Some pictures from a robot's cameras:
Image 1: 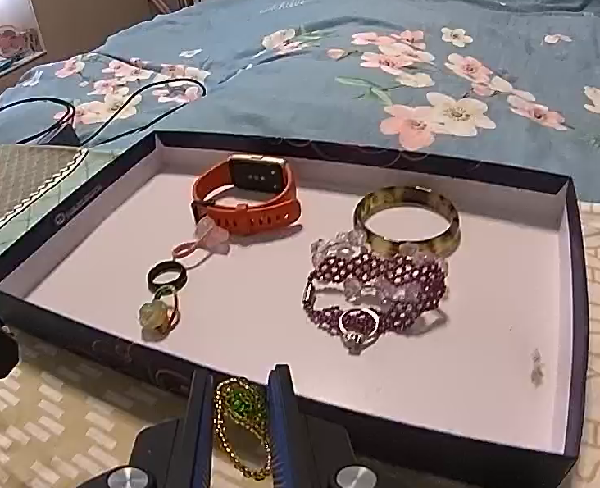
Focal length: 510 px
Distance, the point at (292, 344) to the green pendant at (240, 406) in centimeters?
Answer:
~10.4 centimetres
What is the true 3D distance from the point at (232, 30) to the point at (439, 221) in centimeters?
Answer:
~95.6 centimetres
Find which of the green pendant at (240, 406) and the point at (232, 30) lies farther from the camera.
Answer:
the point at (232, 30)
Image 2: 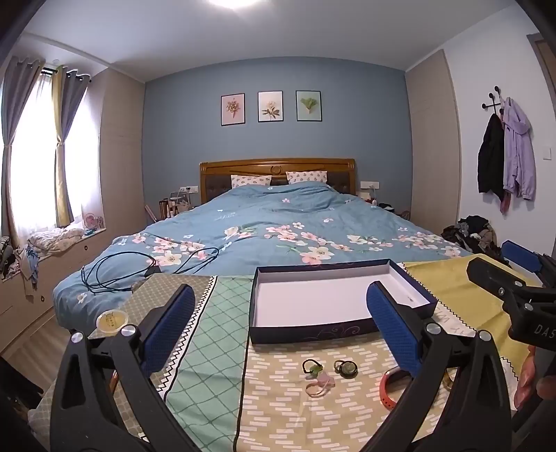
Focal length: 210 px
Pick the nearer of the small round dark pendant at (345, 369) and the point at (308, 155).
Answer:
the small round dark pendant at (345, 369)
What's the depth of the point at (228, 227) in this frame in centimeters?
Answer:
~104.7 centimetres
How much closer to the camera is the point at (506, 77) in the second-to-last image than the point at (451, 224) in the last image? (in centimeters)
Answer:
94.2 centimetres
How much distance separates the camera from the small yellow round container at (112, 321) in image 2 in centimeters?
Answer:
~21.7 centimetres
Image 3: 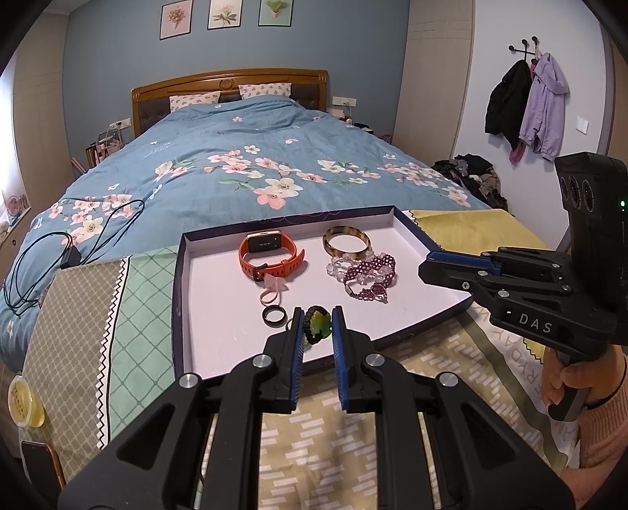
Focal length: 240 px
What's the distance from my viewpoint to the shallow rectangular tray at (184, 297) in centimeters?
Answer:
~20.9 centimetres
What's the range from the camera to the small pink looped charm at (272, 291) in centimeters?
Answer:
~24.0 centimetres
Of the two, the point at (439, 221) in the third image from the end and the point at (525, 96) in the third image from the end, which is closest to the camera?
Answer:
the point at (439, 221) in the third image from the end
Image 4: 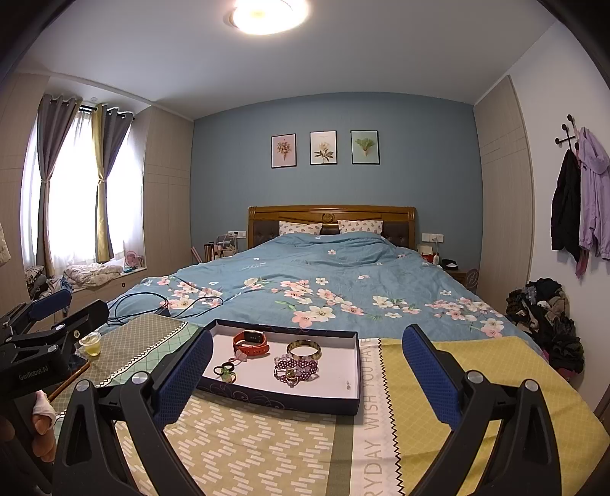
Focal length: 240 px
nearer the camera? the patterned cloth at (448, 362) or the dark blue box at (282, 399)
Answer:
the patterned cloth
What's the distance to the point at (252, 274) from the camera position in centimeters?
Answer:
~116.1 centimetres
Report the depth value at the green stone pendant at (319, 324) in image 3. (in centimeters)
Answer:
~11.9 centimetres
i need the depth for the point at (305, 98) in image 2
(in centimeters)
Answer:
~220.7 centimetres
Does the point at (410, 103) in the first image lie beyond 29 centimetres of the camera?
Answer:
yes
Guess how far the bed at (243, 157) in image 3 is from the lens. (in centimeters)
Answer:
~73.1 centimetres
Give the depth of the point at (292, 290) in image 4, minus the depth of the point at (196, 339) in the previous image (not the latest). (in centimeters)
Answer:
69.5 centimetres
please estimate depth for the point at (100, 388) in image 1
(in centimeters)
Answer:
~21.5 centimetres
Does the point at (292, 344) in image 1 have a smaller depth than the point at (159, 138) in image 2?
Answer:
yes
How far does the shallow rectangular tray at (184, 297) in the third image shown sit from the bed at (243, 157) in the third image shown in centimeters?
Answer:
~64.5 centimetres
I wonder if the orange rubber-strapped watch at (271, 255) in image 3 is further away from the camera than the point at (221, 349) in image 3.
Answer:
yes
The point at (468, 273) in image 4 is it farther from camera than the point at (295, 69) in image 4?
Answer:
yes
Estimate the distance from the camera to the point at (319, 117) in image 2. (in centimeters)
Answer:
~226.0 centimetres
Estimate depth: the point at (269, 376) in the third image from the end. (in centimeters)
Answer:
~20.1 centimetres
